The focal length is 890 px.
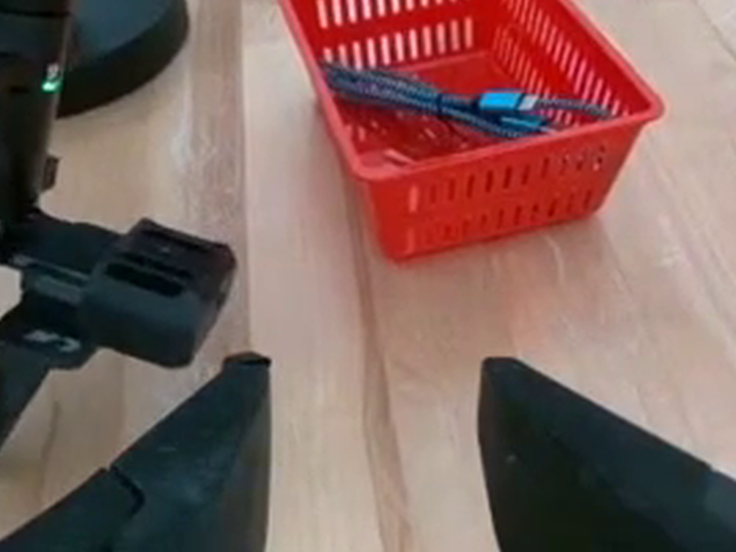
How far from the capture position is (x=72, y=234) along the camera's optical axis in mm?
260

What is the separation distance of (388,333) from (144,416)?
0.303 feet

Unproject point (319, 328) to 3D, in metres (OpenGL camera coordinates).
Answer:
(-0.019, -0.019, -0.332)

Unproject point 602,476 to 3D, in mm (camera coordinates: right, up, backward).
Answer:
(19, -16, -75)

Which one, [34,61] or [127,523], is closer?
[127,523]

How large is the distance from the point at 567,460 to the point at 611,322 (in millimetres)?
255

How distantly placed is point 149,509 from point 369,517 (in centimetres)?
22.1

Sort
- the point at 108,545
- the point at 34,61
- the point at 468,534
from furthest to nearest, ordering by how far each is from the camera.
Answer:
the point at 468,534, the point at 34,61, the point at 108,545

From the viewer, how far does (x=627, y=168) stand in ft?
1.253

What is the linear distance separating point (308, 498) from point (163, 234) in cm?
9.5

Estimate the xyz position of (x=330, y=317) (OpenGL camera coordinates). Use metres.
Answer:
(-0.015, -0.015, -0.334)

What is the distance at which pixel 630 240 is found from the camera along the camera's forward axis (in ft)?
1.157

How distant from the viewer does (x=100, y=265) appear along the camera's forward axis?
0.247 m

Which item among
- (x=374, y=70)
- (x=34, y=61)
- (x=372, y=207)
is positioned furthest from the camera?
(x=374, y=70)

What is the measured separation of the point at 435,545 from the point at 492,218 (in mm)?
128

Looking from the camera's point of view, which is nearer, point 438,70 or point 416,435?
point 416,435

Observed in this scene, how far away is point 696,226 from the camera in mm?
356

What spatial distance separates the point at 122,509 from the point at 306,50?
312mm

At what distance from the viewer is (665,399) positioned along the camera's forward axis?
0.303m

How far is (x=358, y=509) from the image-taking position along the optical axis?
0.919ft

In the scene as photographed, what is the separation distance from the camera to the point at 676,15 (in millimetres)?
460

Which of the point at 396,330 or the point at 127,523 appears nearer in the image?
the point at 127,523

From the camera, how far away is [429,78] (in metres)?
0.428
